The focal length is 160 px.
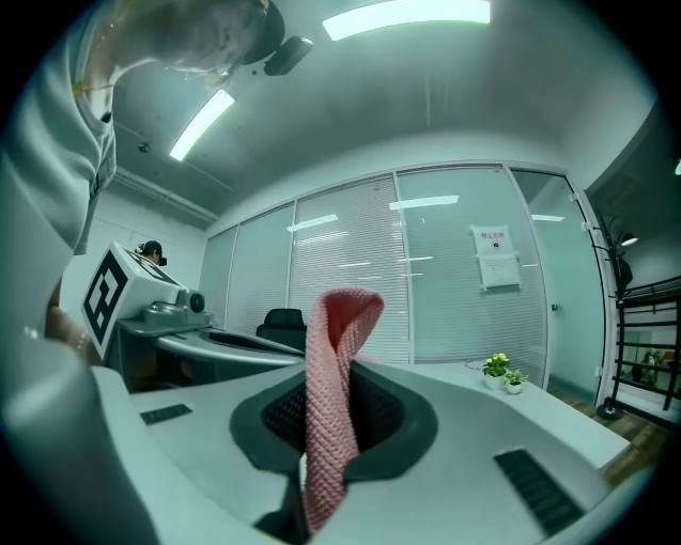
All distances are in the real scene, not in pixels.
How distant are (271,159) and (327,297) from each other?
110.97 inches

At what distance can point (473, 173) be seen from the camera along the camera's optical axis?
1.04 meters

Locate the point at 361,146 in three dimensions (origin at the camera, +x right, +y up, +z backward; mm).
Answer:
(233, 1388, -1515)

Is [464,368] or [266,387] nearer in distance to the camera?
[266,387]

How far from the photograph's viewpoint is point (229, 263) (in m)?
1.94

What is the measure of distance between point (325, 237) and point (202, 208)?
2.41 m

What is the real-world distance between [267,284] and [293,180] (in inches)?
50.67

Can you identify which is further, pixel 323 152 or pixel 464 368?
pixel 323 152

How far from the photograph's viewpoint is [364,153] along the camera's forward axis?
4.870 ft

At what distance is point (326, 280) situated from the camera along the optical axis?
4.388 ft

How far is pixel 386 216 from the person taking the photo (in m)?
1.26

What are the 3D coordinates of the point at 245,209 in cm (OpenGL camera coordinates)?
(-136.4, 90.4, -204.3)

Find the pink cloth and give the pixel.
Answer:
[344,316]

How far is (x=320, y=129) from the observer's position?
1.74 metres

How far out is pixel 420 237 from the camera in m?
1.13

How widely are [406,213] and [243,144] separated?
7.891 ft

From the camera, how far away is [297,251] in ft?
4.97

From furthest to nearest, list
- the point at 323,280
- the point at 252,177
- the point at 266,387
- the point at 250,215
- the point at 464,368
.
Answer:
the point at 252,177 > the point at 250,215 > the point at 323,280 > the point at 464,368 > the point at 266,387
